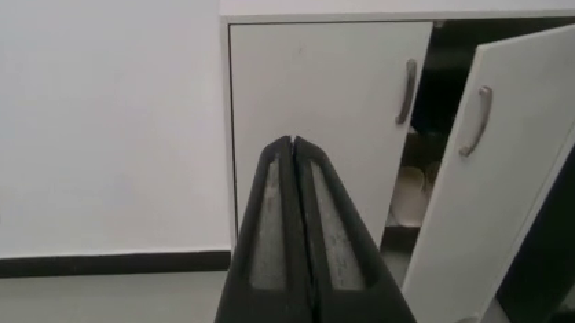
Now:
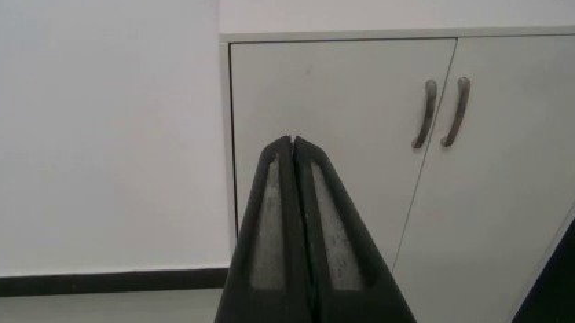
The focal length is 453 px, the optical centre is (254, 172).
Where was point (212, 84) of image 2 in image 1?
[213, 71]
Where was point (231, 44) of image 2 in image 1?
[231, 25]
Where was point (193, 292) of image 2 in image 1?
[195, 274]
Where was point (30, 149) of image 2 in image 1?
[42, 133]
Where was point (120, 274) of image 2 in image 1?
[125, 255]
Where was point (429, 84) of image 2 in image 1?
[410, 64]
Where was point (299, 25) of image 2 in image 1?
[291, 10]
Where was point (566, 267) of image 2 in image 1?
[546, 245]
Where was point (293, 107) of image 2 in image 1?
[287, 85]
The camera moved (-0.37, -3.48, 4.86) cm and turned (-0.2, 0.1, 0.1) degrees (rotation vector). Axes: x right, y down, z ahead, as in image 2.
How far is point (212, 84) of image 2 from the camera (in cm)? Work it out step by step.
Same point in image 1: (213, 71)
Lens distortion: small
Without the rotation = (213, 71) rotated by (0.2, -0.1, -0.1) degrees = (212, 69)
Disparity in y = 69 - 84 = -15 px
Pixels from centre = 69 - 172 = -103 px
Depth = (focal length * move down - pixels from centre * move ahead) / disparity = (453 * (-3.48) - (-103) * 4.86) / (-15) = (-1576.44 - (-500.58)) / (-15) = -1075.86 / (-15) = 71.7 cm
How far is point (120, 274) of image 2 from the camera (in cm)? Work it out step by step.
Same point in image 1: (125, 255)
Lens distortion: small
Without the rotation = (125, 255) rotated by (0.2, -0.1, -0.1) degrees = (124, 254)
Disparity in y = 254 - 274 = -20 px
Pixels from centre = 254 - 172 = 82 px
Depth = (focal length * move down - pixels from centre * move ahead) / disparity = (453 * (-3.48) - 82 * 4.86) / (-20) = (-1576.44 - 398.52) / (-20) = -1974.96 / (-20) = 98.7 cm
